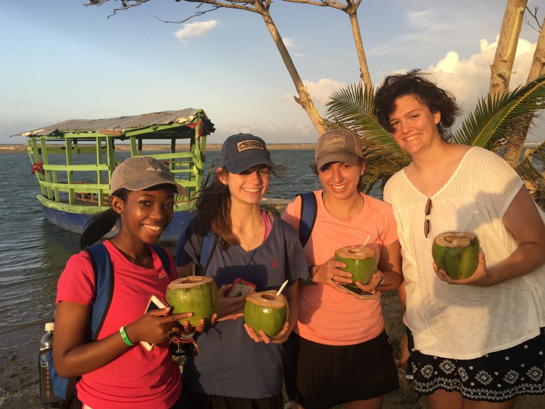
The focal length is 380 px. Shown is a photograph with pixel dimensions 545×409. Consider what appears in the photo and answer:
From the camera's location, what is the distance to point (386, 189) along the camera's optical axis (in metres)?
2.55

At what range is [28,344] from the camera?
6913mm

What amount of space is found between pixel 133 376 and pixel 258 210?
1146 mm

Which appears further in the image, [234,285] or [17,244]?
[17,244]

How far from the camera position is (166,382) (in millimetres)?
2049

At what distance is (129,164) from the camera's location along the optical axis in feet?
7.35

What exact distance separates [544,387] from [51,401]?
269 centimetres

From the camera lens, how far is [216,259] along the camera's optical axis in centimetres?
224

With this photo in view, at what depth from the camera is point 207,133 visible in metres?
13.8

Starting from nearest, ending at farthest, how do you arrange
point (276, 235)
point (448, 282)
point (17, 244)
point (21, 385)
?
point (448, 282)
point (276, 235)
point (21, 385)
point (17, 244)

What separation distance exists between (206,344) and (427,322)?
1.28 m

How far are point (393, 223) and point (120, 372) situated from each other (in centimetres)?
182

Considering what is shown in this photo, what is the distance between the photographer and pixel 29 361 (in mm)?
6289

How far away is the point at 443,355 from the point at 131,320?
1.72 m

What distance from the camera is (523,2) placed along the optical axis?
543 centimetres

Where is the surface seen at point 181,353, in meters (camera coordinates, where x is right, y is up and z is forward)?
(-0.51, -0.84, 2.18)

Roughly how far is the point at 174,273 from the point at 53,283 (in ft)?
31.9

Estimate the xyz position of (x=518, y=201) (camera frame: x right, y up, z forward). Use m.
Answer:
(1.28, 0.02, 2.00)

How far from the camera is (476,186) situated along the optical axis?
2084 millimetres

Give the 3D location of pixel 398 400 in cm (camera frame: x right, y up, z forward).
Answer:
(123, -192, 376)

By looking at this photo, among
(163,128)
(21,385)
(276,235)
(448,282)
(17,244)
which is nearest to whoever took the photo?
(448,282)

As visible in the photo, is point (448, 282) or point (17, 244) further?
point (17, 244)

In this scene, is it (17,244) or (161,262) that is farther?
(17,244)
